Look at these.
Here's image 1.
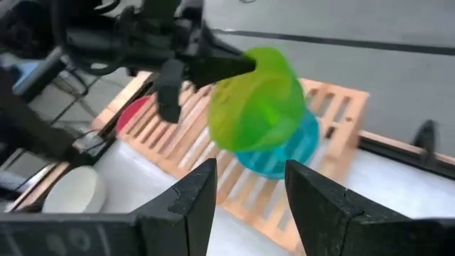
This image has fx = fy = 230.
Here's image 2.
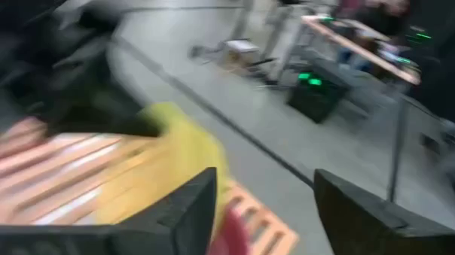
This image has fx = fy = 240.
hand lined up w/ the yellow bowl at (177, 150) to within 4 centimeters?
no
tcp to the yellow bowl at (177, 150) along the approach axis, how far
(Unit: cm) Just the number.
8.0
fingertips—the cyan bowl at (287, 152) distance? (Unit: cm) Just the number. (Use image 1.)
21.8
